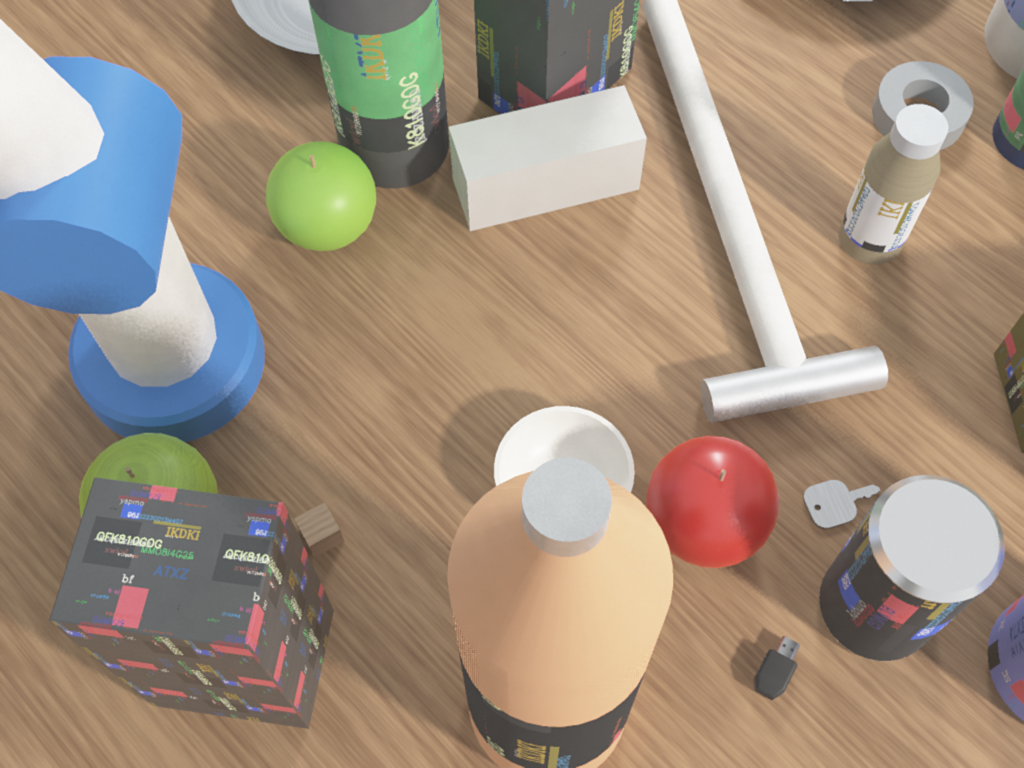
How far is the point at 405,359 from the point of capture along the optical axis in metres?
0.791

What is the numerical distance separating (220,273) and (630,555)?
1.387 feet

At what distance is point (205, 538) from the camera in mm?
555

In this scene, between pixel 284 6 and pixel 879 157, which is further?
pixel 284 6

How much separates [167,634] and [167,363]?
0.228 m

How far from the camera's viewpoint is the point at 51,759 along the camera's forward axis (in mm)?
682

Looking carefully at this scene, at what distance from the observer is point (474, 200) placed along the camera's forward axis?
2.637 feet

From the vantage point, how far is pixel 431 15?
0.733m

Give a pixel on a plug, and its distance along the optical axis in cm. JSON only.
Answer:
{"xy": [776, 669], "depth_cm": 68.8}

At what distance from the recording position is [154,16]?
3.016ft

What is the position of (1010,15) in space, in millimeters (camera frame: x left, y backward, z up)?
(-345, -862, 255)

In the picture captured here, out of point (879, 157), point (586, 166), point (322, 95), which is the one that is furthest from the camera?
point (322, 95)

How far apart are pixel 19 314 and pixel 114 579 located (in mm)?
325

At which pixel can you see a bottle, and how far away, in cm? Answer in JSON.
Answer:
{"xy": [556, 613], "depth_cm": 44.4}

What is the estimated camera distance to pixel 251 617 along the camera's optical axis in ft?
1.769

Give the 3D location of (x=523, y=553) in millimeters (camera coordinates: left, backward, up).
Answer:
(-4, -437, -59)

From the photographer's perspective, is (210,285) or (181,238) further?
(181,238)

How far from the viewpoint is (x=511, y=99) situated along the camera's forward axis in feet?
2.789

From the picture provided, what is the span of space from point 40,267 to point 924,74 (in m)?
0.601
